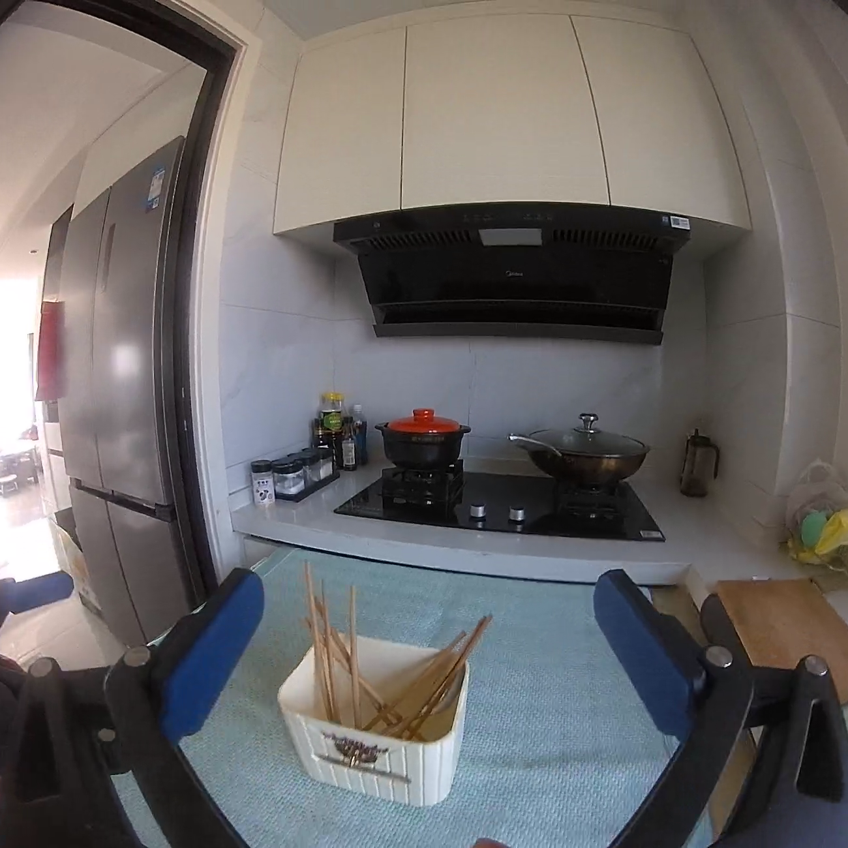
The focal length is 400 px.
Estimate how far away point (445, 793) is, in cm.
28.4
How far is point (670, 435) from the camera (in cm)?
109.8
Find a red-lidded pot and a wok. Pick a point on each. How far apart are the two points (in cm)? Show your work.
Red-lidded pot: at (424, 438), depth ≈ 97.8 cm
Wok: at (584, 451), depth ≈ 82.8 cm
Gap in the image plane ≈ 35.0 cm
Depth gap = 97.8 − 82.8 = 15.0 cm
Distance = √(gap in the image plane² + depth gap²) = √(35.0² + 15.0²) = 38.1 cm
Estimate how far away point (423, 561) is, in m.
0.767
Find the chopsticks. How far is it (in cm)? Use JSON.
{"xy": [336, 646], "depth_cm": 37.9}
